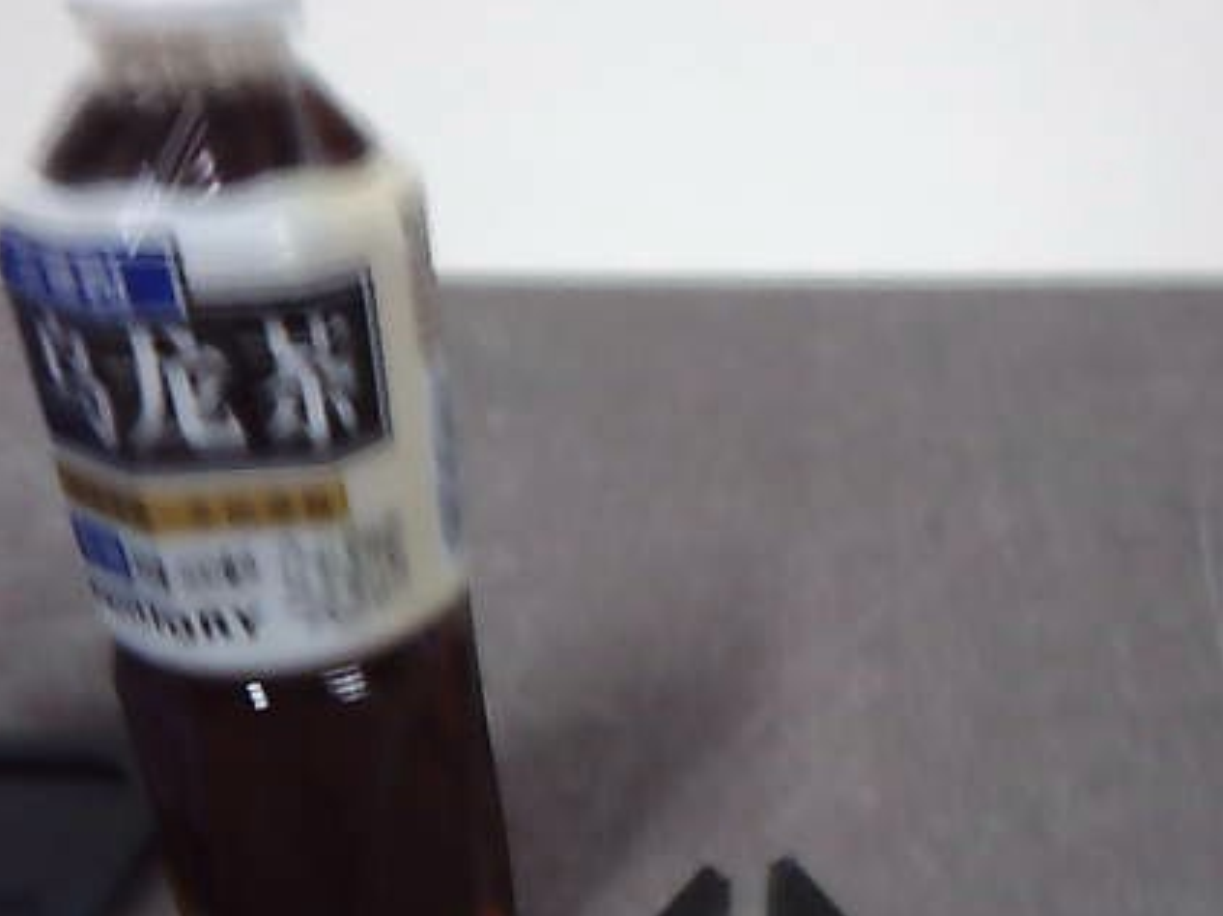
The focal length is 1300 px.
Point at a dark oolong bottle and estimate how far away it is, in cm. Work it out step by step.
Location: (268, 517)
Edges: (67, 516), (448, 453)
Size in the image = sqrt((448 - 67)^2 + (516 - 453)^2) = 386 px
Physical size ≈ 5.8 cm
Depth = focal length * physical size / size in the image = 1300 * 5.8 / 386 = 19.5 cm
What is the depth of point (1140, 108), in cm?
64.7
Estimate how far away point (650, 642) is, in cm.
39.4
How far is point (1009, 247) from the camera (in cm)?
68.8
